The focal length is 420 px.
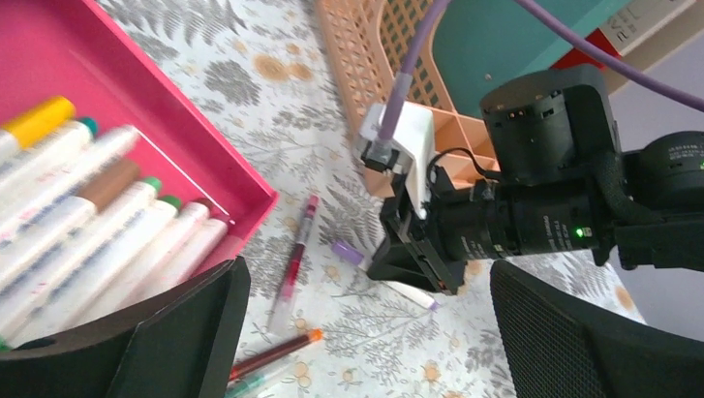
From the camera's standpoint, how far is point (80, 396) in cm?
6.6

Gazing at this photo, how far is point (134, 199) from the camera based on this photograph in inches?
7.98

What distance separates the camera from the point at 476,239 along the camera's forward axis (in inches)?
11.49

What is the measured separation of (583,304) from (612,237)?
7.31 inches

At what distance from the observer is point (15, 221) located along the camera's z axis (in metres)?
0.17

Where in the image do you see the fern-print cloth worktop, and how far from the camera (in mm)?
(230, 72), 456 mm

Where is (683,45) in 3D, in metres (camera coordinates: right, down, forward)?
(0.396, -0.184, 0.478)

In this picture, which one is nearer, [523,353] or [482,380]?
[523,353]

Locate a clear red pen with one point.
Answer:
(292,260)

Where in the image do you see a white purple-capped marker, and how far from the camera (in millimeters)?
(348, 253), 406 millimeters

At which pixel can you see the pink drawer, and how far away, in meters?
(47, 34), 0.209 meters

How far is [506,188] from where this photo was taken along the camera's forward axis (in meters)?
0.28

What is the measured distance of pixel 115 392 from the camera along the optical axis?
0.07 meters

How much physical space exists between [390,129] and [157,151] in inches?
5.28

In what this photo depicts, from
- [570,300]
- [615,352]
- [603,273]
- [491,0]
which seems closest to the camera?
[615,352]

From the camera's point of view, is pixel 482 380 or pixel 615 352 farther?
pixel 482 380

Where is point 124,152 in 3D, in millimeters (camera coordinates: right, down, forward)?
(-113, -23, 214)

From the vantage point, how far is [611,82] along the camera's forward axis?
530mm

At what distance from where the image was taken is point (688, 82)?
2.064 feet

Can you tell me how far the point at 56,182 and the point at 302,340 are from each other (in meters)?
0.21

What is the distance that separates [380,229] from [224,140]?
0.804 ft
